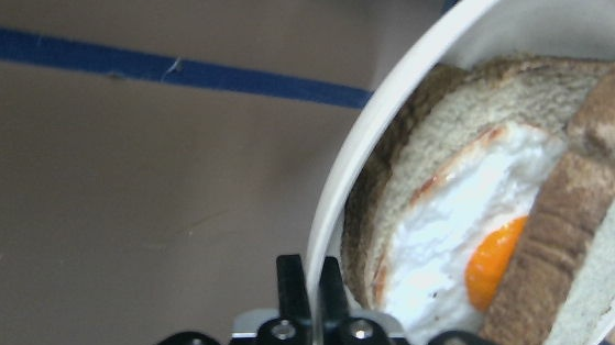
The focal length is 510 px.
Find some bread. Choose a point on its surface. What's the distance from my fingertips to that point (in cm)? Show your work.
Where the fingertips would meet: pixel (305, 290), depth ≈ 16.0 cm
Bread: pixel (540, 91), depth ≈ 17.4 cm
Forward = object depth - fingertip depth = 17.4 - 16.0 = 1.4 cm
Right of the fingertips ≈ 8.2 cm
Down from the fingertips ≈ -6.3 cm
Straight-line distance = √(forward² + right² + down²) = √(1.4² + 8.2² + (-6.3)²) = 10.4 cm
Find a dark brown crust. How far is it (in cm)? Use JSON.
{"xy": [574, 199], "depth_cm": 17.1}
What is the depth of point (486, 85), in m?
0.17
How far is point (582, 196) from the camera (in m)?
0.17
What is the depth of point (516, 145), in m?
0.17
